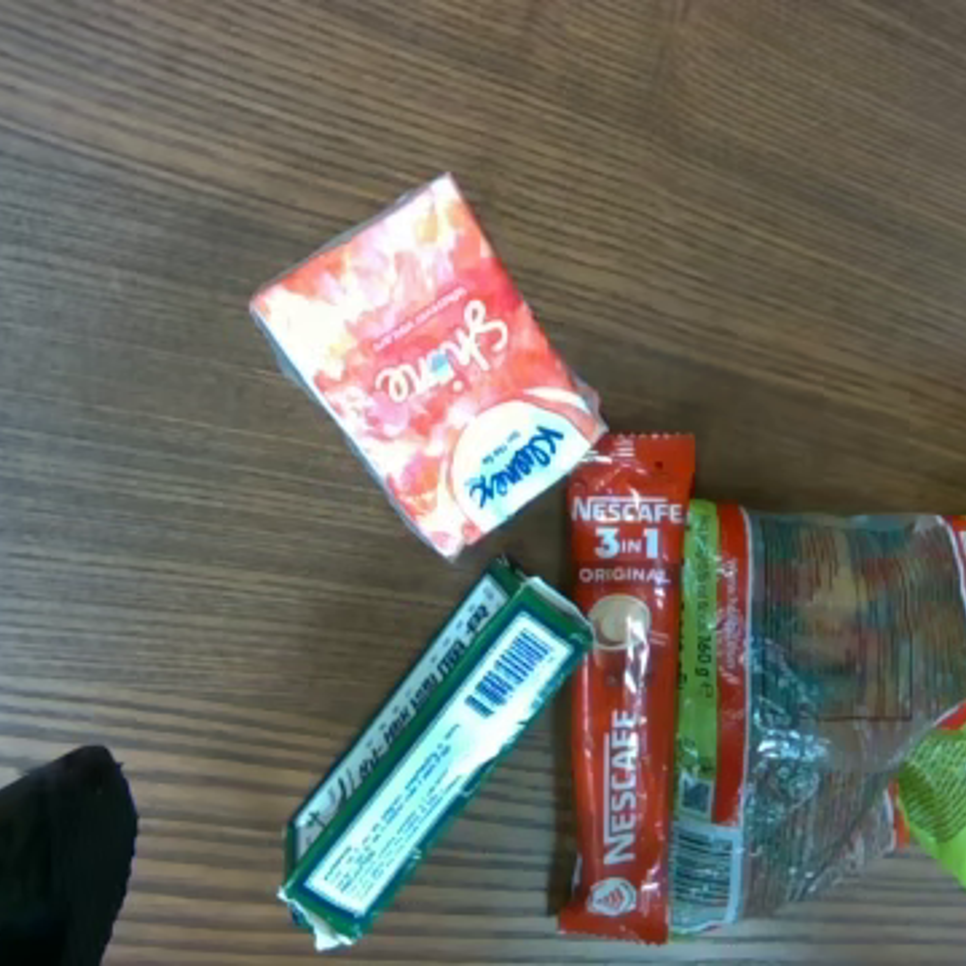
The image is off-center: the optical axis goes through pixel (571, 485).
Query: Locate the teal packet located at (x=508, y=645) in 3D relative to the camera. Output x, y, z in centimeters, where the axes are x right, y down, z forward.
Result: -1.4, 3.8, 20.9
